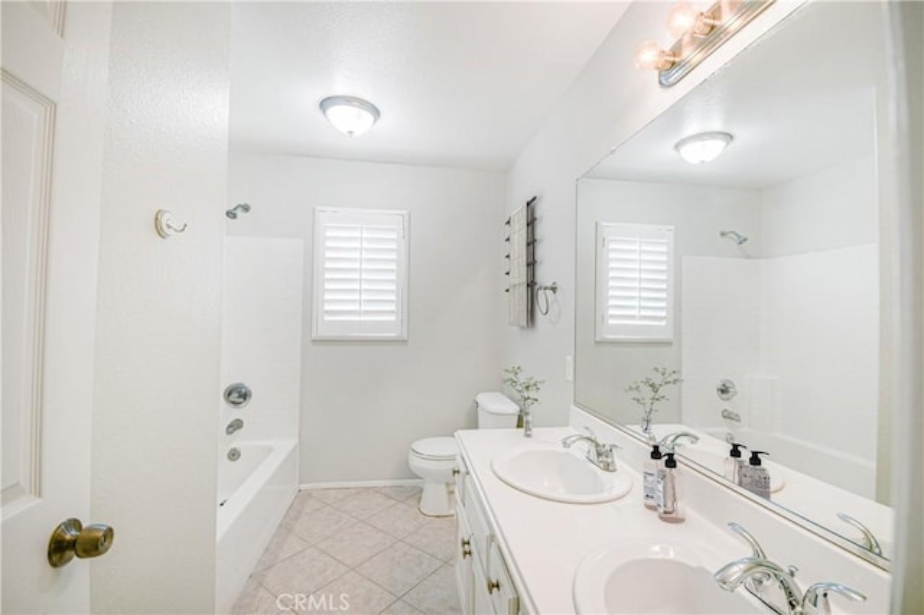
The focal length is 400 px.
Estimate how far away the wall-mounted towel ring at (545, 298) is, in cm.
228.3
